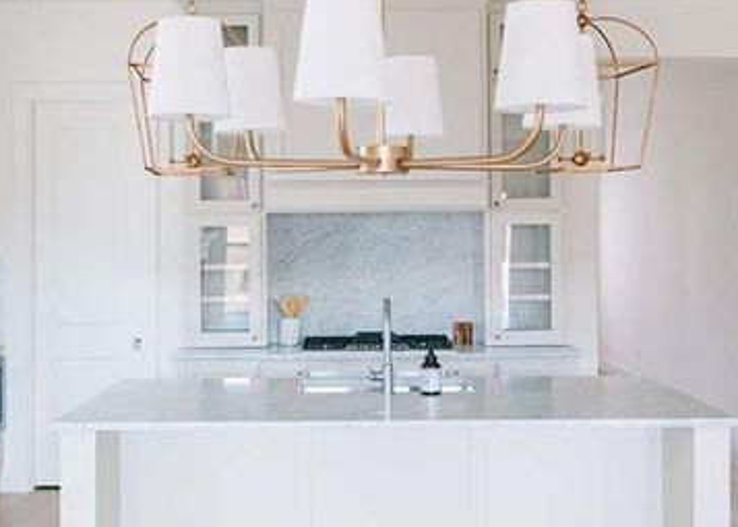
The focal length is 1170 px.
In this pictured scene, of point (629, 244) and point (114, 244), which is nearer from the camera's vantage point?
point (114, 244)

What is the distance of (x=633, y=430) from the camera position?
13.2ft

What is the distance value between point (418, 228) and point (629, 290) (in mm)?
4273

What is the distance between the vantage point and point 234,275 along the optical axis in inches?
239

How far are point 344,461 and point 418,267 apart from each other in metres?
2.48

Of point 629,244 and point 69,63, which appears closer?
point 69,63

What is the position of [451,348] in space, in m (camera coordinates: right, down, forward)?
(0.43, 0.44, 6.07)

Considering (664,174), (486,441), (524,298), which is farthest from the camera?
(664,174)

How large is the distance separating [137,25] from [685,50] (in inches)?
117

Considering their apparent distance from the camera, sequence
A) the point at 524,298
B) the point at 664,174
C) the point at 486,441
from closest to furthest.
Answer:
the point at 486,441, the point at 524,298, the point at 664,174

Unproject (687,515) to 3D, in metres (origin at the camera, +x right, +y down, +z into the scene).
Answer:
(1.03, 0.81, 3.76)

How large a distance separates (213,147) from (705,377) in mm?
4191

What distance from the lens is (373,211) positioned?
6.19 meters

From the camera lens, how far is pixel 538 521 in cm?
405

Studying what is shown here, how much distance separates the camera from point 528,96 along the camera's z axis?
274cm

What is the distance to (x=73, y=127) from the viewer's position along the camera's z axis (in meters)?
6.40

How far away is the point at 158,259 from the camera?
251 inches

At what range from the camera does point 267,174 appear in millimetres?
5891

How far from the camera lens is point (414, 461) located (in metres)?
4.05

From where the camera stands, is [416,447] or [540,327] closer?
[416,447]

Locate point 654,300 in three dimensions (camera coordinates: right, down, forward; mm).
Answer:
(2321, 302, 9480)

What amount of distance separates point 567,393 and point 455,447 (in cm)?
46

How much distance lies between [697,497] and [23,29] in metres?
4.44
